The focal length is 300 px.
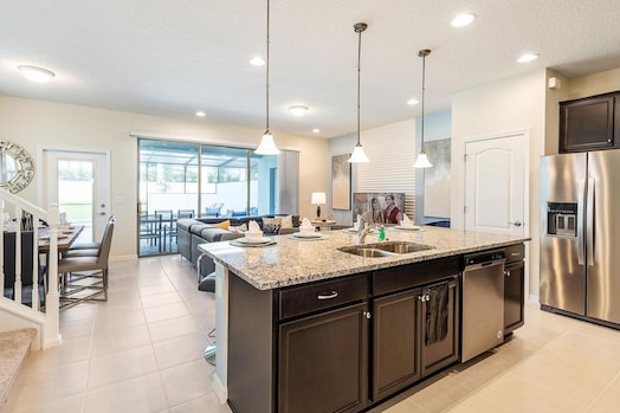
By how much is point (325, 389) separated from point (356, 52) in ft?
10.0

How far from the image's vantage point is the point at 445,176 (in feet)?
17.5

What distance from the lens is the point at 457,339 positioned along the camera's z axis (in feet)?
7.52

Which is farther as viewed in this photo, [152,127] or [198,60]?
[152,127]

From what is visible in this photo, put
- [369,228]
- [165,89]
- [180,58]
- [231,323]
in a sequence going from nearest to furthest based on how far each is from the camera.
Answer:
[231,323] → [369,228] → [180,58] → [165,89]

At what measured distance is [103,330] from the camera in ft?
9.07

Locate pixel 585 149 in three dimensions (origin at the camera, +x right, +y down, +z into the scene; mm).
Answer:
(3238, -683, 3713)

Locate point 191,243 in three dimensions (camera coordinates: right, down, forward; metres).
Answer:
(-1.96, 0.59, 4.78)

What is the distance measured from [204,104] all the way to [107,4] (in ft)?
9.06

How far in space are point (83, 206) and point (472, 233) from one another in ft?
20.1

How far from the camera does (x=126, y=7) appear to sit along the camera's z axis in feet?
7.44

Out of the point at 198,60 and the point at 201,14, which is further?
the point at 198,60

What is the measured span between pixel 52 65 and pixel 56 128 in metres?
2.00

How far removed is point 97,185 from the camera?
5276mm

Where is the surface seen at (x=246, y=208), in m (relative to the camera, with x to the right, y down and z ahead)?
(-1.56, 0.05, 7.15)

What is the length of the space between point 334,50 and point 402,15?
0.79 metres

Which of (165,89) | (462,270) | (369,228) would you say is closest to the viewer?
(462,270)

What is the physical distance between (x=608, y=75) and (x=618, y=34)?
1097 mm

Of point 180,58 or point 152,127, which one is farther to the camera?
point 152,127

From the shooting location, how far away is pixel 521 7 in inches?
95.0

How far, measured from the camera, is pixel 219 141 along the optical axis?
255 inches

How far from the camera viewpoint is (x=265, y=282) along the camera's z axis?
4.44 feet

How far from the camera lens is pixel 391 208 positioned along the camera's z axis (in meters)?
6.23
